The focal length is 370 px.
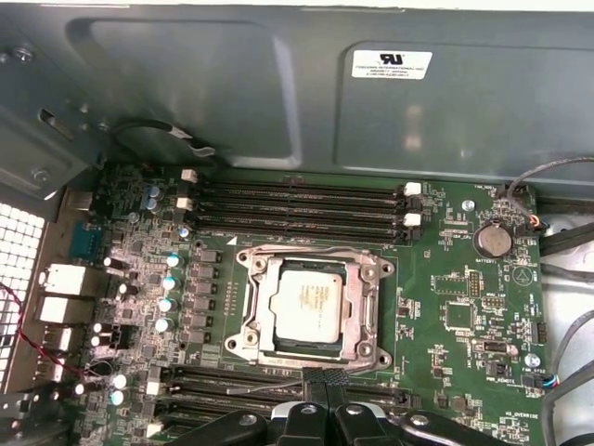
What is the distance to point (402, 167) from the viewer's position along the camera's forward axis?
24.1 centimetres

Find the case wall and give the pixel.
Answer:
(279, 84)

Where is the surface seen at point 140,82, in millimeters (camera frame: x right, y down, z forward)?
(-77, -71, 179)

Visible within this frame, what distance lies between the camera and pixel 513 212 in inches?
9.46

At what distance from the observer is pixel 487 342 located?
0.219m

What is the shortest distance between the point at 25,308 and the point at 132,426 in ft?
0.311

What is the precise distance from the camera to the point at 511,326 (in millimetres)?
222

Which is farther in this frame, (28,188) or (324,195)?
(324,195)

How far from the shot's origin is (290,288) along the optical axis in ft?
0.755

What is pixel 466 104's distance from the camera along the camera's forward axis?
169mm

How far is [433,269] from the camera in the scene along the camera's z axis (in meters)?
0.234

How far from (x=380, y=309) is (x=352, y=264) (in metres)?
0.034

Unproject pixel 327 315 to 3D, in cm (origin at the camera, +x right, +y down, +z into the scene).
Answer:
(1.8, 5.3, 22.4)

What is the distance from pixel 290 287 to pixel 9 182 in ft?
0.536

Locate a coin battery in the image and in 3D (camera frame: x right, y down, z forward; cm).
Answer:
(492,240), at (12.4, 0.8, 23.1)

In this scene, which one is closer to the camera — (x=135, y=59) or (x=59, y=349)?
(x=135, y=59)

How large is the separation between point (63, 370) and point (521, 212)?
306 mm

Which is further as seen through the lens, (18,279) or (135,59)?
(18,279)

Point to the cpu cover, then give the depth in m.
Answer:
(262, 311), 0.229 m

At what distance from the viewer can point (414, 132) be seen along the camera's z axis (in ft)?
0.647
